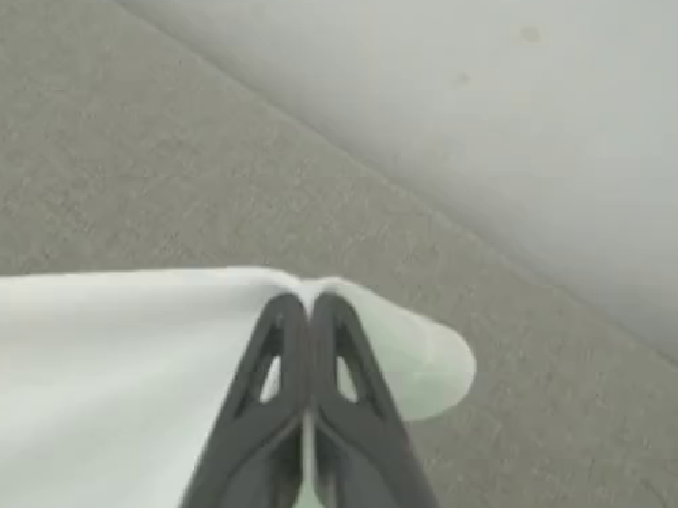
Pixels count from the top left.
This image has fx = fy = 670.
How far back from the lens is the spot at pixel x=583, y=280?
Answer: 434 millimeters
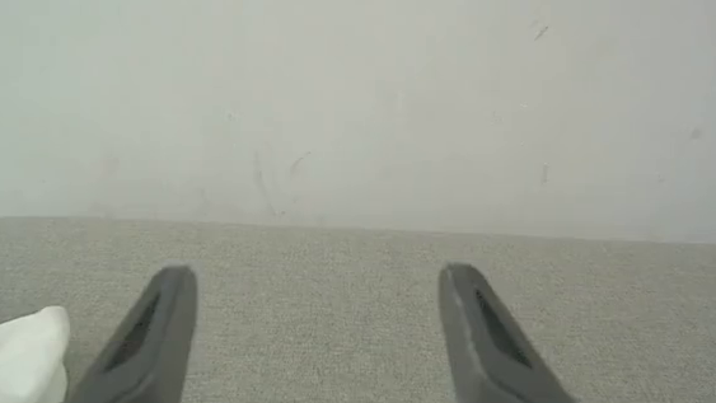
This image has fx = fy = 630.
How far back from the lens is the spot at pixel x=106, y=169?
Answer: 597 millimeters
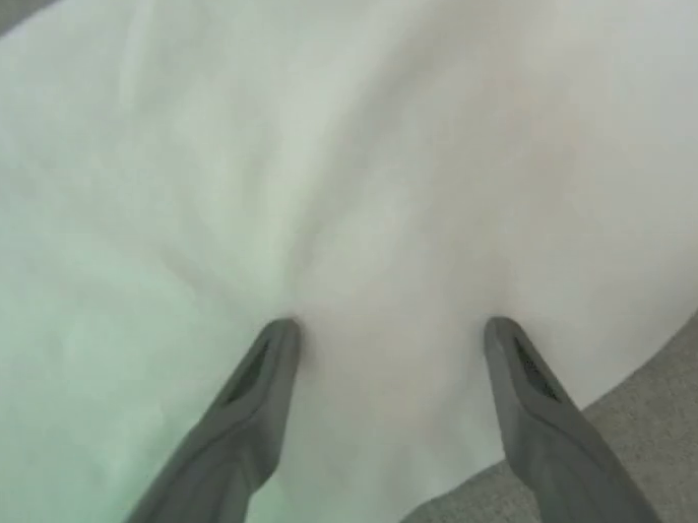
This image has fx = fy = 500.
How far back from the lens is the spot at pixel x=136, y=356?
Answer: 107 millimeters
